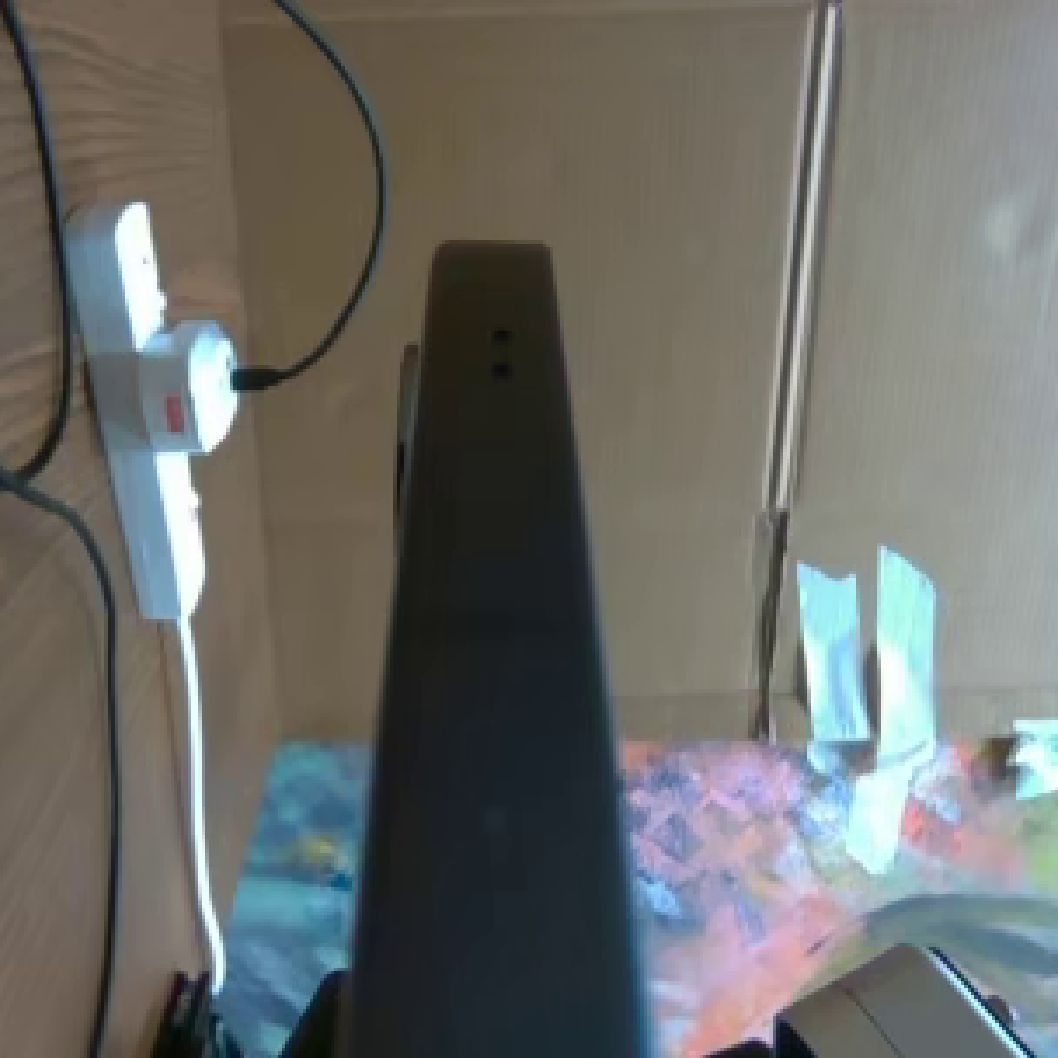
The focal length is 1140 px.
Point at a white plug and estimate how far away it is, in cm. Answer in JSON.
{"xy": [161, 367], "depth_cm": 50.6}
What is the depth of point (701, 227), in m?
0.881
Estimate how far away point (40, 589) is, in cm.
45.2
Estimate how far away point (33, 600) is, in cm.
44.4
